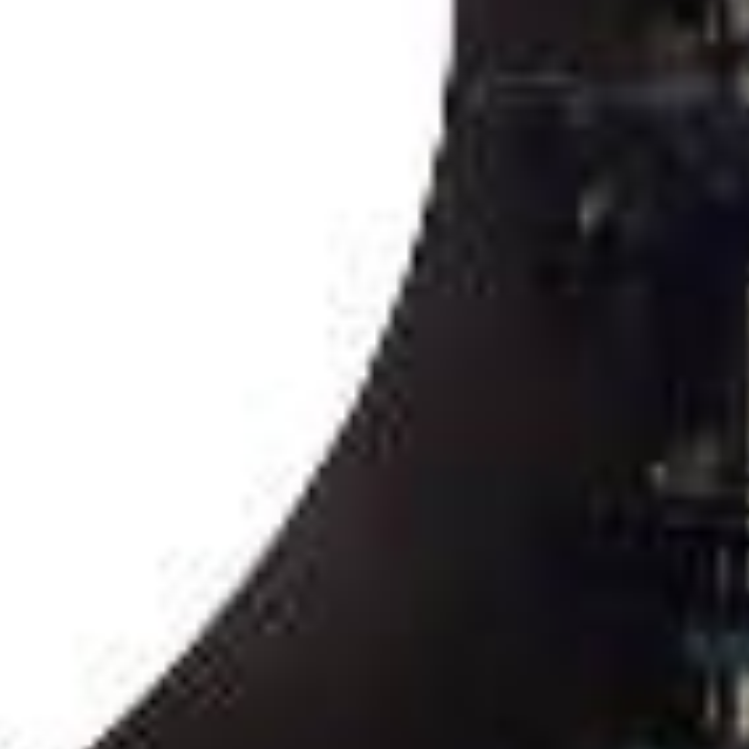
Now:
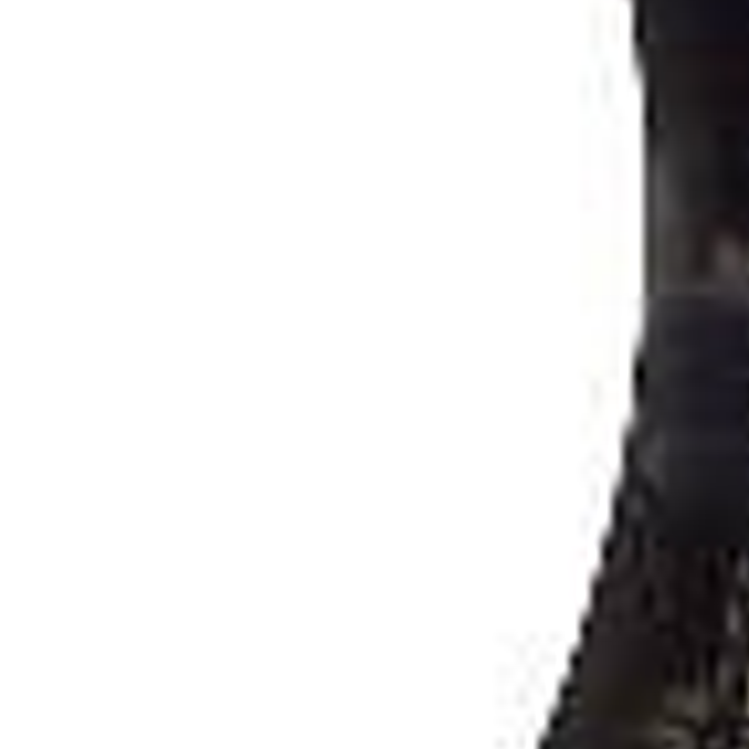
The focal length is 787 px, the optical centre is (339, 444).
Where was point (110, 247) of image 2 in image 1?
out of view
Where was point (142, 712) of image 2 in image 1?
[150, 95]
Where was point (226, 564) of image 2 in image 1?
[188, 18]
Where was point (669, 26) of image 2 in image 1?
out of view
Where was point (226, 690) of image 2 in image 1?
[199, 90]
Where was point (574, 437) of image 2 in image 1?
out of view
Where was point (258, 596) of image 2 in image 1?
[210, 38]
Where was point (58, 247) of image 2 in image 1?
out of view
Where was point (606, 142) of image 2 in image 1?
out of view
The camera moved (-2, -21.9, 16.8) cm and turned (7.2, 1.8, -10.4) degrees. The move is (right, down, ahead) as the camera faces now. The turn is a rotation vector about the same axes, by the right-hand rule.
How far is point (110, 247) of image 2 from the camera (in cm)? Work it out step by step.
Same point in image 1: out of view, so can't triangulate
Estimated depth: about 20.2 cm
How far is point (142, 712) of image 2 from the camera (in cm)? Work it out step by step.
Same point in image 1: (150, 95)
Lens distortion: too large to triangulate
Estimated depth: about 21.7 cm
